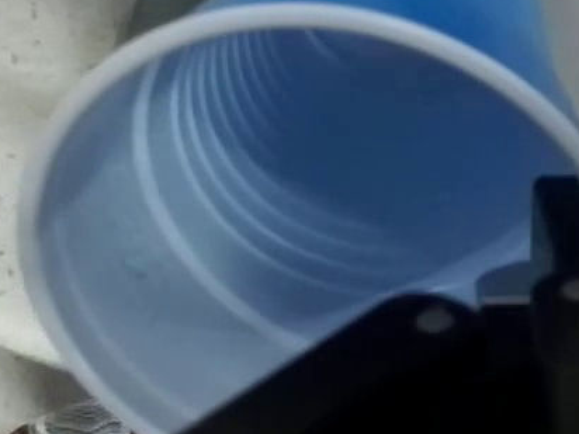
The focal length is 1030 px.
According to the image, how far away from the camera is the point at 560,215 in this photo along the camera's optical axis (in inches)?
5.61

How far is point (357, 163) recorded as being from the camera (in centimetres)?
22.7

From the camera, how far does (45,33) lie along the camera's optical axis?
28.9 cm

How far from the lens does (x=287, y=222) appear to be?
0.214m

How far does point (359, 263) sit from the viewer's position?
21.2 cm

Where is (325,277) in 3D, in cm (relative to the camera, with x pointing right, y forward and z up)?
(0.8, 20.9, -1.2)

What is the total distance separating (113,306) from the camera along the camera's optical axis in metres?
0.181

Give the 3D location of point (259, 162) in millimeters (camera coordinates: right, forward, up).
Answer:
(-6, 218, 12)

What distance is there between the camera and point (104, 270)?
180 mm

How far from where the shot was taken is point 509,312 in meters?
0.125

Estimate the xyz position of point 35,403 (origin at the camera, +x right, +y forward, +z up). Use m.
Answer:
(-0.092, 0.399, -0.068)

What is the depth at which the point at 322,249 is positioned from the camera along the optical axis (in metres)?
0.212
